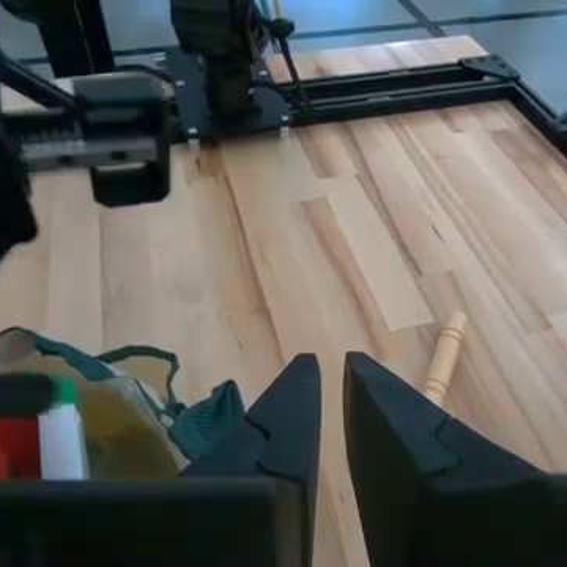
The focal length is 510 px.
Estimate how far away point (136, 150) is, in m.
0.20
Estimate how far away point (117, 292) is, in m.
0.45
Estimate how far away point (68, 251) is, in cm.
48.2
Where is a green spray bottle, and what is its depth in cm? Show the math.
Position in the image: (62, 444)
Endpoints: (38, 429), (82, 427)
Apparent span = sqrt((82 - 38)^2 + (429 - 427)^2) = 44 px
Physical span ≈ 1.8 cm
Depth = focal length * physical span / apparent span = 510 * 1.8 / 44 = 20.9 cm
